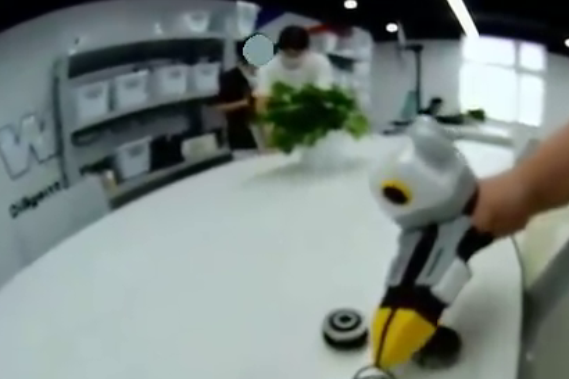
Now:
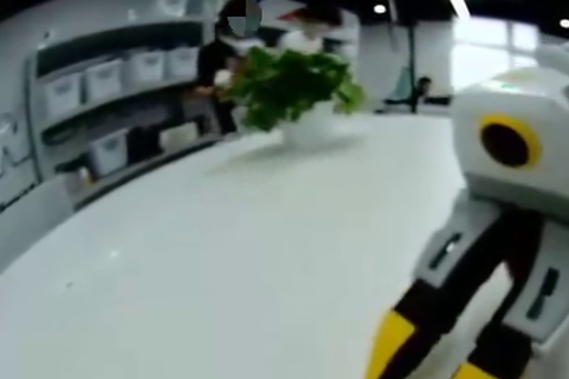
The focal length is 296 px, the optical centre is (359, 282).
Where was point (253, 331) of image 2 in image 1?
[287, 285]
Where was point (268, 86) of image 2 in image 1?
[289, 117]
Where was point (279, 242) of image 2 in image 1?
[301, 239]
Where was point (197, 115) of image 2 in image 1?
[216, 127]
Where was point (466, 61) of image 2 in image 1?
[474, 81]
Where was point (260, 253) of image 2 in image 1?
[288, 245]
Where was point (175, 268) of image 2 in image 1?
[228, 253]
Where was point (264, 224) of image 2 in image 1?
[290, 227]
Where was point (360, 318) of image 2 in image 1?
[349, 280]
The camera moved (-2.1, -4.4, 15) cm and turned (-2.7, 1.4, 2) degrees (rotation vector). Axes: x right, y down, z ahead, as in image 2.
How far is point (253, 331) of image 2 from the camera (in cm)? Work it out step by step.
Match in image 1: (287, 285)
Lens distortion: too large to triangulate
Estimated depth ≈ 19.6 cm
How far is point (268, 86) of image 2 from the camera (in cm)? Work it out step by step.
Match in image 1: (289, 117)
Lens distortion: too large to triangulate
Estimated depth ≈ 55.3 cm
